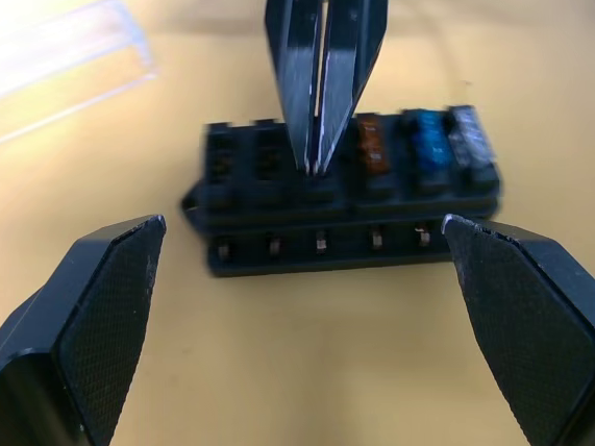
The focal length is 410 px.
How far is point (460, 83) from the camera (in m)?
0.175
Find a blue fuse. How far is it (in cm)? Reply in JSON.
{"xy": [434, 150], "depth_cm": 12.4}
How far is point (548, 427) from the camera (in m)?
0.065
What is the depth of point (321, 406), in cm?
11.4
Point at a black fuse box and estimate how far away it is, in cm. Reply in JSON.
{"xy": [269, 218], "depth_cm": 12.5}
